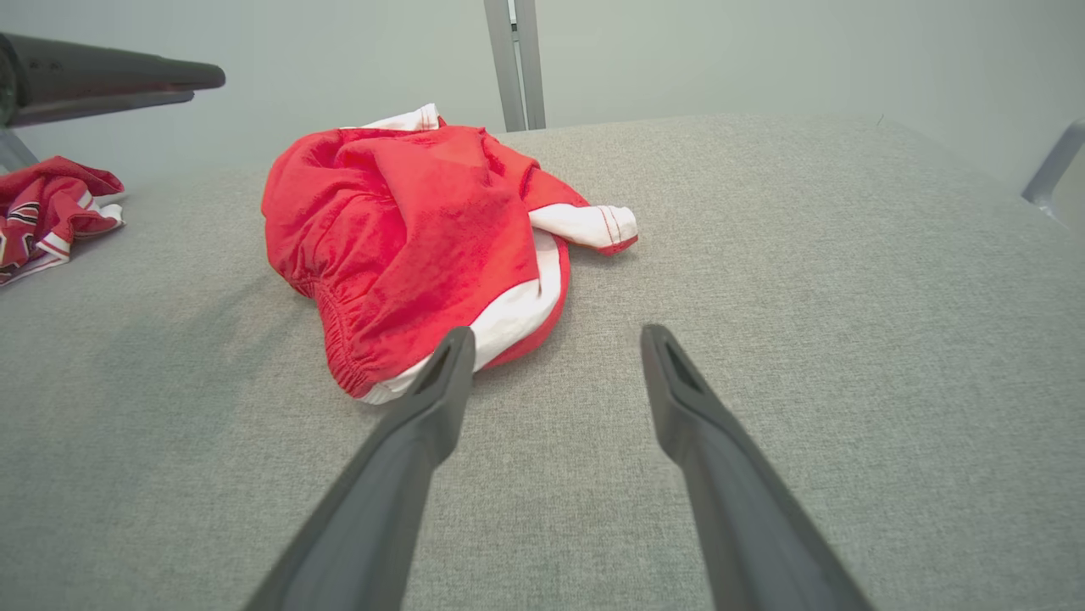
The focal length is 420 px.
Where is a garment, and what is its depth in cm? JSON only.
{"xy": [424, 221], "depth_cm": 21.5}
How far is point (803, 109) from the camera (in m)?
0.736
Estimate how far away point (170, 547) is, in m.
0.196
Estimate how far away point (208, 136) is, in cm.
78.2
